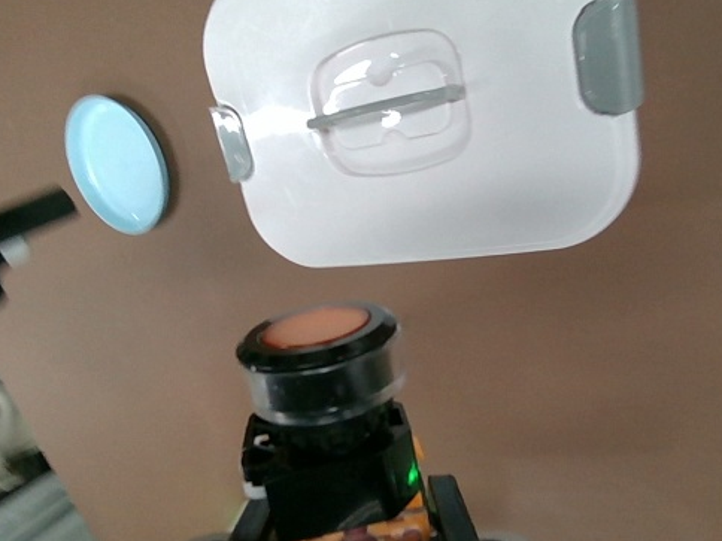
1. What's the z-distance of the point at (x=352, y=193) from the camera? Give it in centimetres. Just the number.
48.7
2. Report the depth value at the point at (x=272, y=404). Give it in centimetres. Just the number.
12.0
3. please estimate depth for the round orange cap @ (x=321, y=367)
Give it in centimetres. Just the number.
11.4
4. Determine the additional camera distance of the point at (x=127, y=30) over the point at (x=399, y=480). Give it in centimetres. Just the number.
61.7
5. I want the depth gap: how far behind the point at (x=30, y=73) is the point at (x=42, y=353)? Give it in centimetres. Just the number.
29.4
